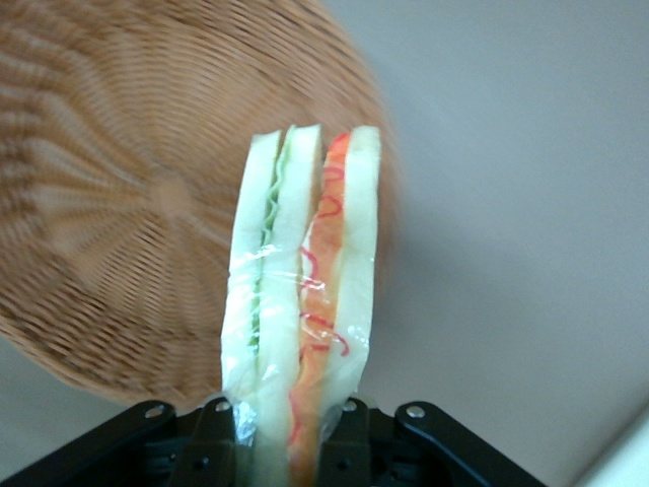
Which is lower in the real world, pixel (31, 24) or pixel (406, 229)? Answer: pixel (406, 229)
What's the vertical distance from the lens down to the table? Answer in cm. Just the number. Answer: 28.0
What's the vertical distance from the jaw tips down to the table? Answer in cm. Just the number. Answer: 13.6
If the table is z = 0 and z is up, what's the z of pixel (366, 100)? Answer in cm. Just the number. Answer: 5.0
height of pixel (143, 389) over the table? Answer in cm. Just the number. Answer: 5.0
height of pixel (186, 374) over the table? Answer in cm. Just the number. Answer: 3.8
